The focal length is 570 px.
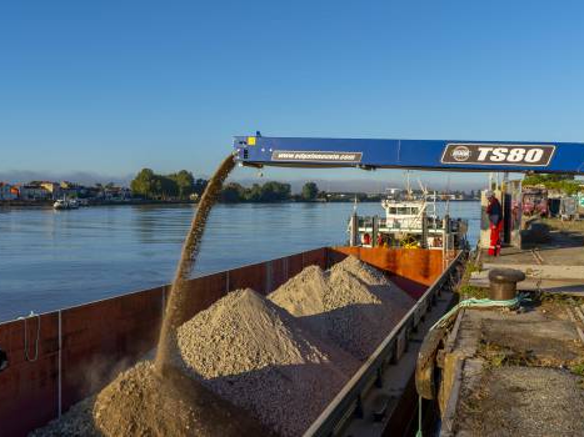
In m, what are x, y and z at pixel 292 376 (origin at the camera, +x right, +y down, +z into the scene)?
(0.00, 1.83, 6.64)

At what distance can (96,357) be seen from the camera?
7.29 m

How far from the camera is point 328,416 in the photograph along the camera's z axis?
13.9 ft

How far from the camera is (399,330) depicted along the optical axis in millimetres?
6925

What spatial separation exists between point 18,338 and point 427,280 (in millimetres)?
11554

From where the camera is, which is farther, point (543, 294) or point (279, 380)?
point (543, 294)

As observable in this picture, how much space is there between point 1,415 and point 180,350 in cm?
195

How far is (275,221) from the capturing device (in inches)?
2481

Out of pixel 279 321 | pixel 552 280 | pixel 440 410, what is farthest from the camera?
pixel 552 280

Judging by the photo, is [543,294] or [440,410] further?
[543,294]

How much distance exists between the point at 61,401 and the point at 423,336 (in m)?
4.83

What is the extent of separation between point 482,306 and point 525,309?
596mm

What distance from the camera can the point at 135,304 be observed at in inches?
314

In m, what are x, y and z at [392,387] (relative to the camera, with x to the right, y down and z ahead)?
(1.06, 1.79, 6.05)

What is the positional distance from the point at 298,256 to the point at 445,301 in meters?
4.60

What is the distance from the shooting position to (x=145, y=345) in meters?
8.20

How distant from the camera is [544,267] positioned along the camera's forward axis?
10.4m

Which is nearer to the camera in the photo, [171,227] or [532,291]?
[532,291]

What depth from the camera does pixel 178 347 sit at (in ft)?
22.5

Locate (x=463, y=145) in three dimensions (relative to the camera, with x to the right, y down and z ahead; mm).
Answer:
(2525, -1079, 8452)

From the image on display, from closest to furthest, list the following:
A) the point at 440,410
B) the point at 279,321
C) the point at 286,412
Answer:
the point at 440,410 → the point at 286,412 → the point at 279,321

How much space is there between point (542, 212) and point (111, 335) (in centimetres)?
3649

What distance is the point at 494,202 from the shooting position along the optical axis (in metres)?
12.8
